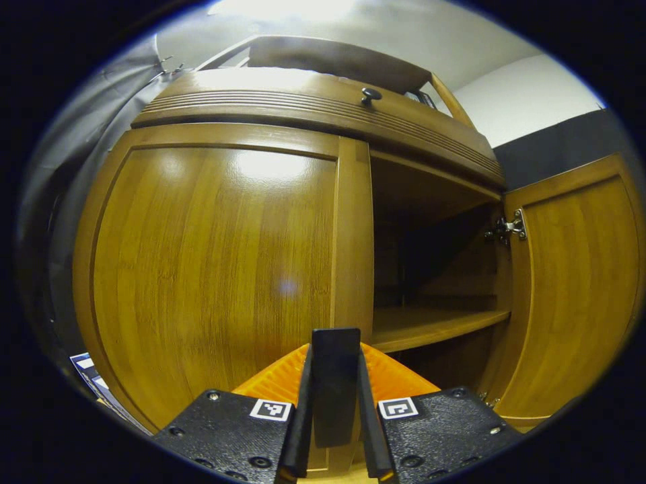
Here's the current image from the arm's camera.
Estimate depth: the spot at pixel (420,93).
Around 41.6 centimetres.
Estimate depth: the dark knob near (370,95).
Around 19.0 centimetres.
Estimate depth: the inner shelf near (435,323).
Around 24.0 centimetres.
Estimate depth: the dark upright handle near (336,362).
Around 11.0 centimetres.
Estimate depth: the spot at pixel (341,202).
Around 16.1 centimetres.
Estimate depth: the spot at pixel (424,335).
Around 18.6 centimetres.
